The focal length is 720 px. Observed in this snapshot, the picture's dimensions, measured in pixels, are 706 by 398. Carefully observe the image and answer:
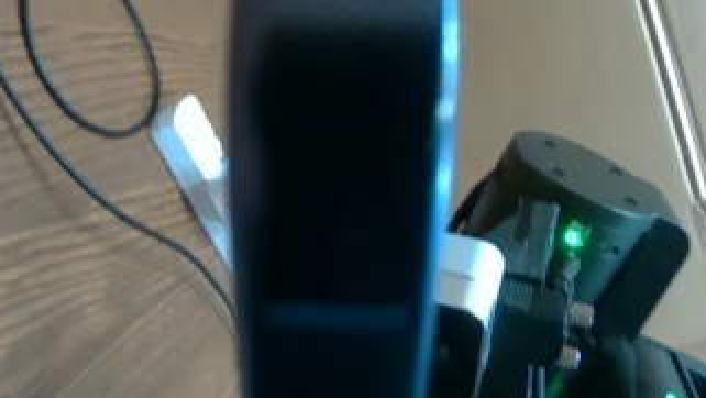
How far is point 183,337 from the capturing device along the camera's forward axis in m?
0.51

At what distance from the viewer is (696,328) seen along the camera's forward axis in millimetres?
905

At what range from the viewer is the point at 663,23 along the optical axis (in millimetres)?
848

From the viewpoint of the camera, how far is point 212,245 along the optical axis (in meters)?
0.59

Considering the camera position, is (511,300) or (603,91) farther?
(603,91)

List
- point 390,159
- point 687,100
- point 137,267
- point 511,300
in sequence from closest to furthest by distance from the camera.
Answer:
point 390,159 < point 511,300 < point 137,267 < point 687,100

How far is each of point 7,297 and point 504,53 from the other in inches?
26.99

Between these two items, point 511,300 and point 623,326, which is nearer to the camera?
point 511,300

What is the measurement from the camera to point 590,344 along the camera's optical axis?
274mm

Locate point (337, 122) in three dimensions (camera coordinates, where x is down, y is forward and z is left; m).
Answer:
(-0.005, 0.043, 0.001)

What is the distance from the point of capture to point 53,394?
0.36m

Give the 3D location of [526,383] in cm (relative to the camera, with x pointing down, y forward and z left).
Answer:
(4.9, 19.2, -4.6)

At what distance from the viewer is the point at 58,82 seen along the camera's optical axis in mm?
447

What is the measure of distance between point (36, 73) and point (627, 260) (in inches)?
13.87

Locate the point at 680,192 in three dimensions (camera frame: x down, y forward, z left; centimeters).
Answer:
(-0.8, 87.9, -38.9)

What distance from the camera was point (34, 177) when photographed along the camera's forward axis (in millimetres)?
399

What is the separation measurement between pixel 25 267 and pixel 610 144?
71.4cm

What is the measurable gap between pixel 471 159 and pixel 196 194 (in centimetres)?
45.2

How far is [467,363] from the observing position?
173 mm

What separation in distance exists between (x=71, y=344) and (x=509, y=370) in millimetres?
284

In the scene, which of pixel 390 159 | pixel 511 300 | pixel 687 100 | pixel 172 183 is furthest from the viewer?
pixel 687 100

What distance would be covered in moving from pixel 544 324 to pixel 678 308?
818 millimetres
